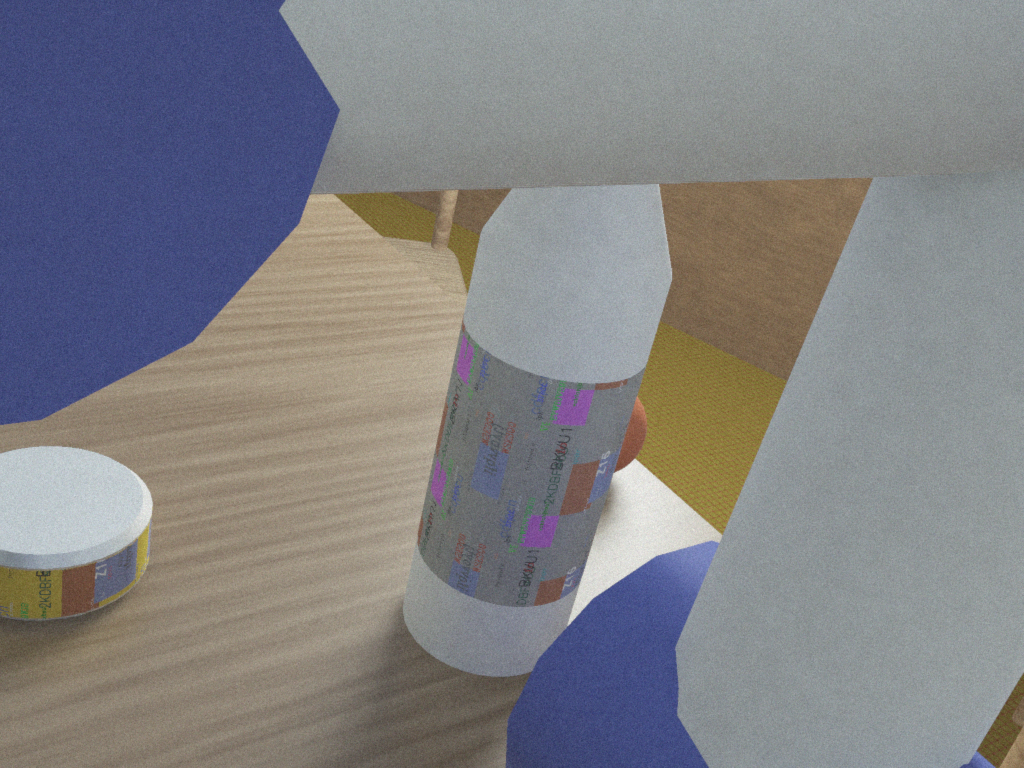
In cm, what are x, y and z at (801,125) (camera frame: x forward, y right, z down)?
(18.8, 4.7, -4.2)

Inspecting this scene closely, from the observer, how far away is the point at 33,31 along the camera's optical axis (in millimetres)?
137

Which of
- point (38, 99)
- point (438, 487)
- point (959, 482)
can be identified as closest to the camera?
point (38, 99)

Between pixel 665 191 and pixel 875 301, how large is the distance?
269.9 cm

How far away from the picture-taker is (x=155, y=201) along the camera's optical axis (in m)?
0.157

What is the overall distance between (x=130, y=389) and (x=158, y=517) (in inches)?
4.60

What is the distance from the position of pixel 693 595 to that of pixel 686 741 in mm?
44

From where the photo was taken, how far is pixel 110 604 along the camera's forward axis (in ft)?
1.613

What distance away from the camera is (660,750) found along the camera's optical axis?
12.08 inches

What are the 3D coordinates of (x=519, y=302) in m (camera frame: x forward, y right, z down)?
(0.421, 0.003, -0.030)

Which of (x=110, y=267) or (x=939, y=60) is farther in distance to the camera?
(x=939, y=60)

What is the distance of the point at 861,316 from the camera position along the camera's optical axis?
0.254m

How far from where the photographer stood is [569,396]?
1.423 feet

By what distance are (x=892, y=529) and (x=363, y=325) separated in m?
0.544

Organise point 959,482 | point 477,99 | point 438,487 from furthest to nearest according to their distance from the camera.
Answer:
point 438,487 > point 959,482 > point 477,99

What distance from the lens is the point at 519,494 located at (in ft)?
1.494

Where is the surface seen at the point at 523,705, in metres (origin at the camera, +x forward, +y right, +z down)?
(0.341, 0.003, 0.095)

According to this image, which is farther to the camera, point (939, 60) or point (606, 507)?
point (606, 507)

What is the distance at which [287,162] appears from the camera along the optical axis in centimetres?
16.5

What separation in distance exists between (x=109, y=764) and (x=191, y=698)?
43 millimetres

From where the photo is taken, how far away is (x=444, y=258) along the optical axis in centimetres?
190.5

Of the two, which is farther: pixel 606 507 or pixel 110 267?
pixel 606 507

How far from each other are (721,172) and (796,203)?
2612 mm
